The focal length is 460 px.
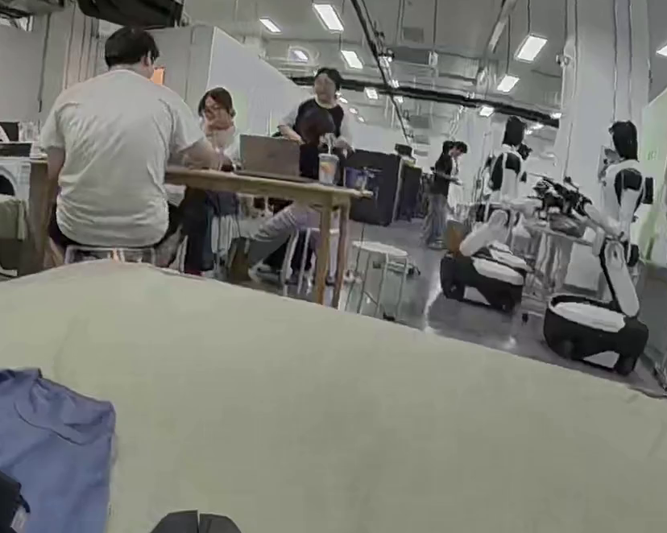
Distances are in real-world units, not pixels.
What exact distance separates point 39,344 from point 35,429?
10.37 inches

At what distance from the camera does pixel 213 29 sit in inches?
254.94

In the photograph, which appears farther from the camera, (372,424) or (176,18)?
(176,18)

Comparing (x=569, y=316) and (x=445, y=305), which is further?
(x=445, y=305)

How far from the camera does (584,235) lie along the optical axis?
10.962 ft

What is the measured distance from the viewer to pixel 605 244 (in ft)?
8.928

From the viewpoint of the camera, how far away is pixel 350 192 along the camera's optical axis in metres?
1.951

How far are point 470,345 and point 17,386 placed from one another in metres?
0.919

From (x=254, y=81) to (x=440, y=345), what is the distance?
7638 mm

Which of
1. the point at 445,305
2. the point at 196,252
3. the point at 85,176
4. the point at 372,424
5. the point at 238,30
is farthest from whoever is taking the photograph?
the point at 238,30

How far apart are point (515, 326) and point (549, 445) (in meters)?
2.864

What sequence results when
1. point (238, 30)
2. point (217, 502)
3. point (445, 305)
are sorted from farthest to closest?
point (238, 30) > point (445, 305) > point (217, 502)

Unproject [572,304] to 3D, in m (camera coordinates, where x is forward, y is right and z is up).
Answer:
(2.852, 1.605, -0.208)

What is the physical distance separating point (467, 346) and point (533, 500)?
561 mm

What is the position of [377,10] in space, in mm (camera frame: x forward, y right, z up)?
(7713, 1040, 4628)

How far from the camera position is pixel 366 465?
505 millimetres

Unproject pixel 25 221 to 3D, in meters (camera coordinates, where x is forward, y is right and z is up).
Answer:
(1.762, -1.384, 0.244)

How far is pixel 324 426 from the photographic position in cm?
57.6

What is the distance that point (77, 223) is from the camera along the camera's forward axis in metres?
1.437

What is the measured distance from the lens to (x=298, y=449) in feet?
1.667

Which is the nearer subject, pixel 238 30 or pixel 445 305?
pixel 445 305

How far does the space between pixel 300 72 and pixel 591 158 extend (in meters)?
5.405

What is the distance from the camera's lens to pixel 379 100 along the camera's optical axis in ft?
27.185
